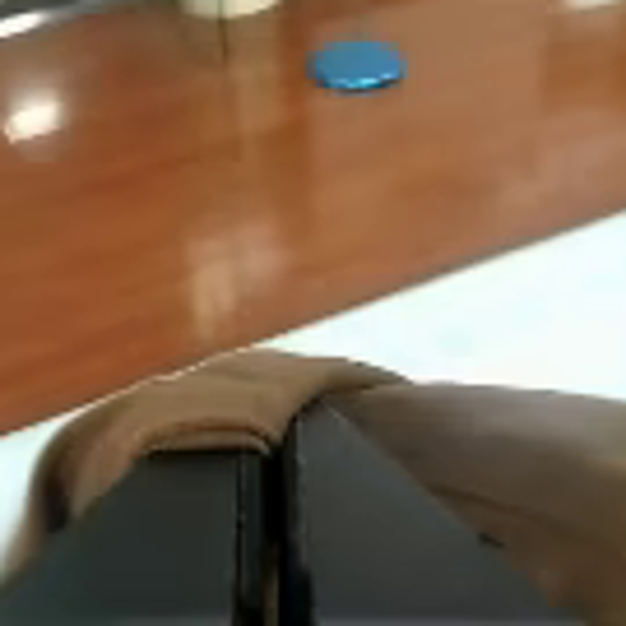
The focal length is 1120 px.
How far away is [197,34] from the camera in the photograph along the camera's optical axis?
1379 millimetres

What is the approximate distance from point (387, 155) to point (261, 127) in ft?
0.482

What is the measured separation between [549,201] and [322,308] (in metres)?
0.276

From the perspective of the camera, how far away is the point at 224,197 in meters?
1.135

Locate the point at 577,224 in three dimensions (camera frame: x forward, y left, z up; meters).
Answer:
(1.094, -0.259, 0.087)

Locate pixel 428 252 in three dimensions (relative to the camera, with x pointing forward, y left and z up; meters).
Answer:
(1.064, -0.110, 0.058)

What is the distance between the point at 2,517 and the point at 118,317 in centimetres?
22.8

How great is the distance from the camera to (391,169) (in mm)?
1165

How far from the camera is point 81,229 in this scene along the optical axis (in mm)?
1100

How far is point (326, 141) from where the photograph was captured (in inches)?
47.43

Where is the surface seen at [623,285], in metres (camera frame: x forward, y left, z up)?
(1.022, -0.283, 0.026)

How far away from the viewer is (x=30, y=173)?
3.833 ft

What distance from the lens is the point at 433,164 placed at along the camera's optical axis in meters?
1.169

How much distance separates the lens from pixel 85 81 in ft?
4.281

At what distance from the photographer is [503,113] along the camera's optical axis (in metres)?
1.239

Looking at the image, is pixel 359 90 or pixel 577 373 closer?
pixel 577 373

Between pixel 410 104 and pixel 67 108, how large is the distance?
39.1 centimetres

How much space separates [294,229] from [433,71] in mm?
334

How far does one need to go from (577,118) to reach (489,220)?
216 mm
